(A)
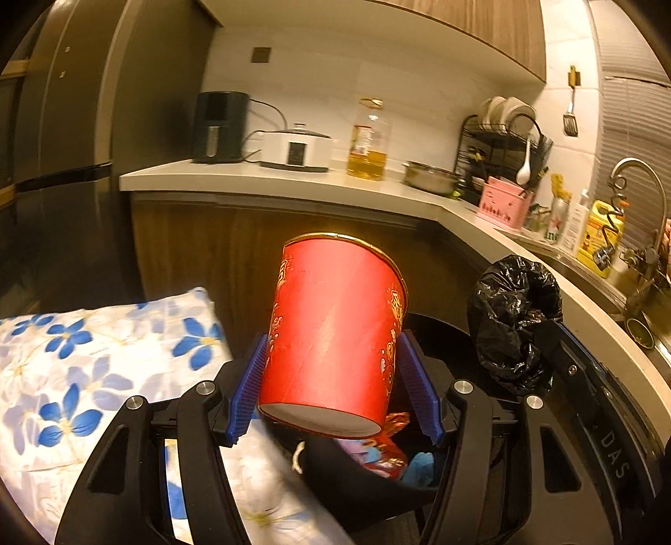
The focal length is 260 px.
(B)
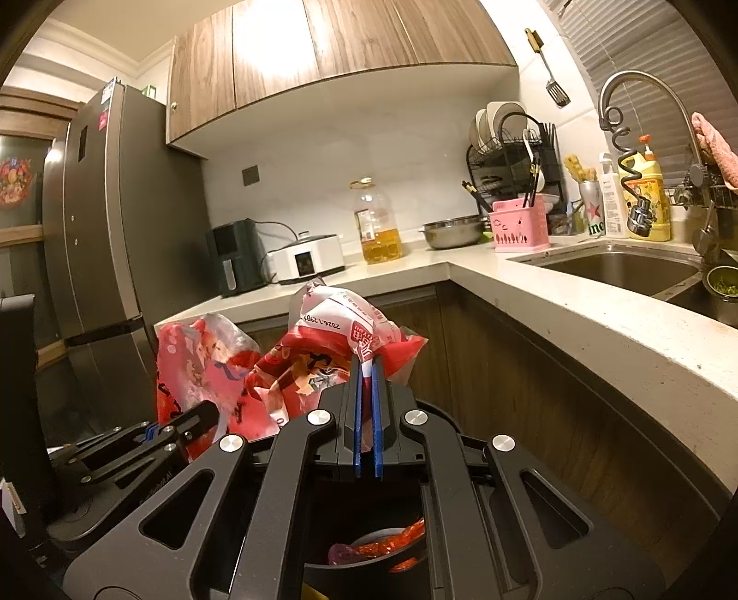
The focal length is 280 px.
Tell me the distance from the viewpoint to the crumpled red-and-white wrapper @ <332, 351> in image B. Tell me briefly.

Roughly 13.1 cm.

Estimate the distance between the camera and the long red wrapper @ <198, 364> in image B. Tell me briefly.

That's 17.1 cm.

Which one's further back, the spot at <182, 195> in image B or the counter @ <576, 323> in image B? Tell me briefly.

It would be the spot at <182, 195> in image B.

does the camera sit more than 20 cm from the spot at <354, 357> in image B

No.

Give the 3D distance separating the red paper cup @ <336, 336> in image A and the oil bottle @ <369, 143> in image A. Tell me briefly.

98.1 cm or so.

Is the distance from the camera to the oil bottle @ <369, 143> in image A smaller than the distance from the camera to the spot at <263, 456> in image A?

No.

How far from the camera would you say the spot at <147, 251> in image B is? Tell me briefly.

It's about 78.8 cm away.

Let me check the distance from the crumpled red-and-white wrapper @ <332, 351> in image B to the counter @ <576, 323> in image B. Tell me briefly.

Estimated: 21.9 cm.

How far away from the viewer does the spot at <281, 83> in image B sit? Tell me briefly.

Around 81.0 cm.

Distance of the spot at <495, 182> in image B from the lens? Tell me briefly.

107.3 cm.

